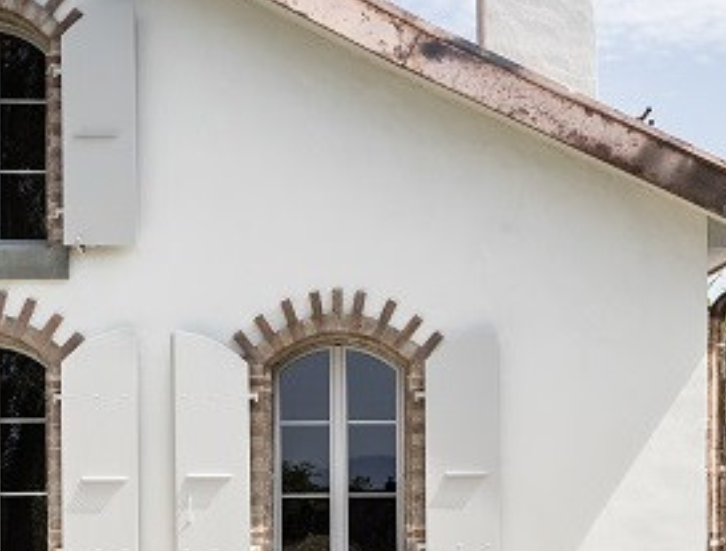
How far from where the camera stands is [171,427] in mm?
8592

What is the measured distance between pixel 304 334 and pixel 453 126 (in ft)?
4.70

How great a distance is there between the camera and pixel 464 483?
27.8 ft

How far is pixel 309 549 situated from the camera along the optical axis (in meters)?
8.87

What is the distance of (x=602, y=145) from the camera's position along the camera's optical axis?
324 inches

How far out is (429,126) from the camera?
8602 millimetres

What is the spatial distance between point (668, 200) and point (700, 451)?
4.64 feet

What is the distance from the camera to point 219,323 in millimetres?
8615

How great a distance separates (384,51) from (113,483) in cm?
279

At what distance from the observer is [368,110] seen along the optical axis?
8.61m

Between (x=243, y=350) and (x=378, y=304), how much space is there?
79cm

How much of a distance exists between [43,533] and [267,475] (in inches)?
52.7

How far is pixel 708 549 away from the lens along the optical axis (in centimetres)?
864

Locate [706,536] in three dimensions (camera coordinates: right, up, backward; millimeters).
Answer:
(1934, -1467, -8620)

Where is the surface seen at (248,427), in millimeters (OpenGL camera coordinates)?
(-628, -833, -8533)

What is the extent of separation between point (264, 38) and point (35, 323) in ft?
6.68

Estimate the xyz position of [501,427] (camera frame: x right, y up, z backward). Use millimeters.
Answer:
(773, -843, -8556)

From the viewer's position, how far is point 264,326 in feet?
28.0
